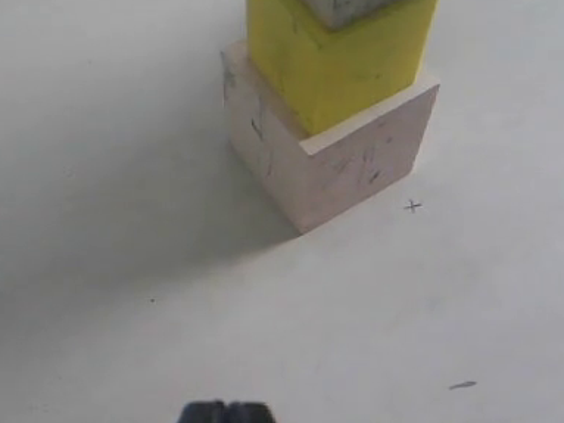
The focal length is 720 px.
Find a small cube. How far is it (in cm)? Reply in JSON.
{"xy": [321, 174], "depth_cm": 36.1}
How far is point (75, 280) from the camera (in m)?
0.403
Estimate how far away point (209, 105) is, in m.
0.456
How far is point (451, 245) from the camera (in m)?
0.401
